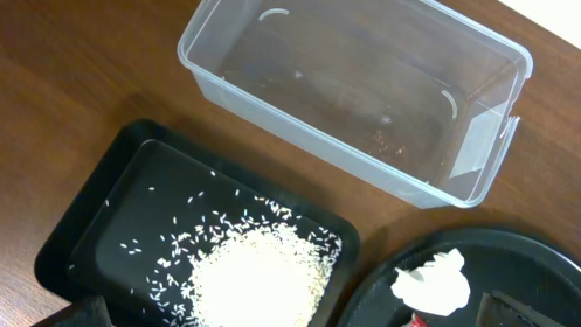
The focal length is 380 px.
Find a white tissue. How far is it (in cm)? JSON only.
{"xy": [431, 289], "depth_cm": 37.9}
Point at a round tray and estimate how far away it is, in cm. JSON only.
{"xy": [514, 265], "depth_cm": 43.2}
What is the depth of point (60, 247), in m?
0.37
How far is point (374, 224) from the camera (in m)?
0.43
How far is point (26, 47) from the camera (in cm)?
43.2
